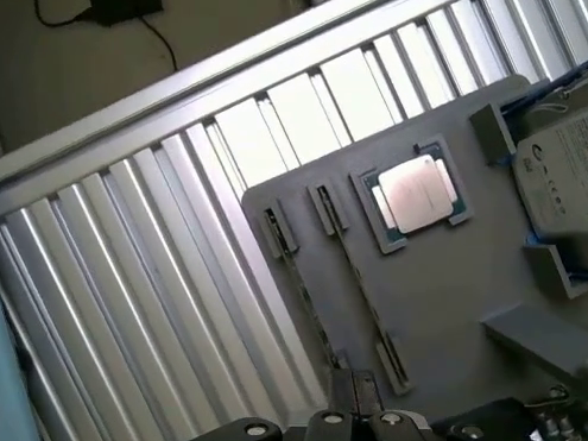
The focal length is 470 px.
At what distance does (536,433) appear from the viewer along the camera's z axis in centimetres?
23.5

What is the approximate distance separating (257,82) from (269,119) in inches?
1.01

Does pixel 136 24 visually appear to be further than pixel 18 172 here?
Yes

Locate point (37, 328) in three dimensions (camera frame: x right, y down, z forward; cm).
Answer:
(-18.0, 7.6, 32.9)

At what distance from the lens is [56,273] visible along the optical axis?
33.0cm

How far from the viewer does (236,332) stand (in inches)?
12.65

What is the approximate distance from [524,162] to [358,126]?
0.108m

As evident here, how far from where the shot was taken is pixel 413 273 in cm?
30.8

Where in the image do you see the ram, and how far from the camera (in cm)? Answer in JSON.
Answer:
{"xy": [359, 287], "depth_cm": 31.1}

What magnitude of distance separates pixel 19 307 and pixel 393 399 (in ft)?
0.877

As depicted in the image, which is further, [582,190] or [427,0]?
[427,0]

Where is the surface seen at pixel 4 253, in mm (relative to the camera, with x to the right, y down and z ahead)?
(-203, 24, 332)

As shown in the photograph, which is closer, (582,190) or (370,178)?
(582,190)

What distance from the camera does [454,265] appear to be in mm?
307

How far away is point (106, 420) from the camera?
12.76 inches

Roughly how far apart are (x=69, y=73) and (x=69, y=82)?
0.024m

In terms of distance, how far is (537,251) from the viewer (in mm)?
285

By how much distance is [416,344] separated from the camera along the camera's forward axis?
0.307 m
